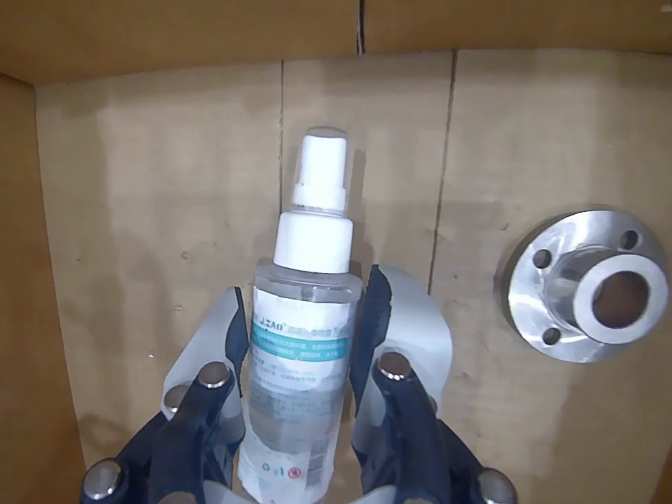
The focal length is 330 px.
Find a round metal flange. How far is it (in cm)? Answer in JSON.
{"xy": [584, 286], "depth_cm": 10.1}
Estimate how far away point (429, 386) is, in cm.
9.3
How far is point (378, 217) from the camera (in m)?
0.13
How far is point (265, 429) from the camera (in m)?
0.12
